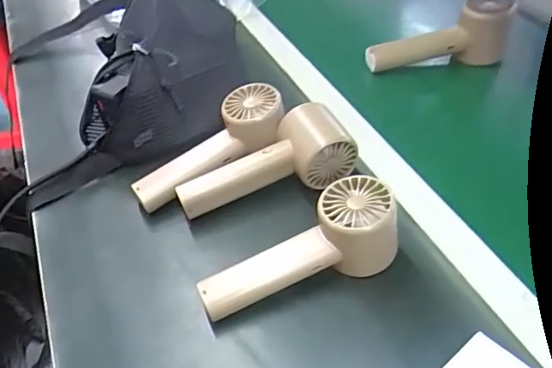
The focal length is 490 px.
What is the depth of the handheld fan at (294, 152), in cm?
44.0
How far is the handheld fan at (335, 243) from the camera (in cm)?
36.9
